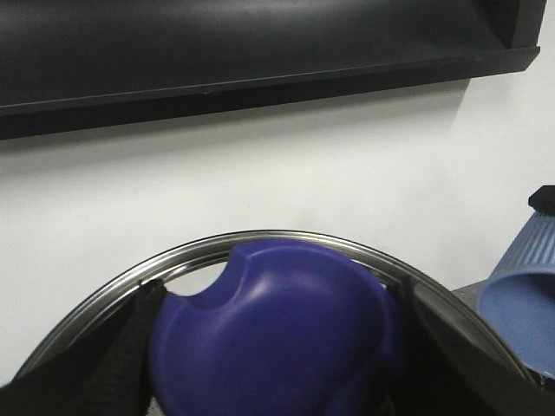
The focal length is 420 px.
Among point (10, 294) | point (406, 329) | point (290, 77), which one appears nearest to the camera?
point (406, 329)

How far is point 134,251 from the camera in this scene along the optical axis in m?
0.407

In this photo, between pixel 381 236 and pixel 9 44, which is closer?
pixel 9 44

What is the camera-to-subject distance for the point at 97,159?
367 millimetres

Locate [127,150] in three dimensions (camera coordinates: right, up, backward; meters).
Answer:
(-0.132, 0.034, -0.374)

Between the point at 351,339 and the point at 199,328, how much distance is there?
0.114ft

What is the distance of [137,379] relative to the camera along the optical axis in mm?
86

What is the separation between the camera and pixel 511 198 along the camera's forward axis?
0.576 meters

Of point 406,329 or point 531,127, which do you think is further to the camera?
point 531,127

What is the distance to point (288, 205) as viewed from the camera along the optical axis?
1.499ft

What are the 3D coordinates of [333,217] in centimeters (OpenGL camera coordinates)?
(6.3, -3.2, -48.4)

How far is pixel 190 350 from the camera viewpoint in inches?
3.61

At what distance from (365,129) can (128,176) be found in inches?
9.78

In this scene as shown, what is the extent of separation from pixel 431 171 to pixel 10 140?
43.4cm

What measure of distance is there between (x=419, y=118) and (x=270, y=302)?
1.411 ft

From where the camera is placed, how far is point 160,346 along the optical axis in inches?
3.54

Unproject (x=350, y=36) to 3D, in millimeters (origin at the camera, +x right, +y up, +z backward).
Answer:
(62, 130, -365)

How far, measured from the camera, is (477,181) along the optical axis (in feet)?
1.792

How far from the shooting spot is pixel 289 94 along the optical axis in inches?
13.53

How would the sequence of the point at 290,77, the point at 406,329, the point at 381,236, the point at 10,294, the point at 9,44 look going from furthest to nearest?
the point at 381,236, the point at 10,294, the point at 290,77, the point at 9,44, the point at 406,329

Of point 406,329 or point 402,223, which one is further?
point 402,223

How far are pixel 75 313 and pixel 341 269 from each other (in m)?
0.100
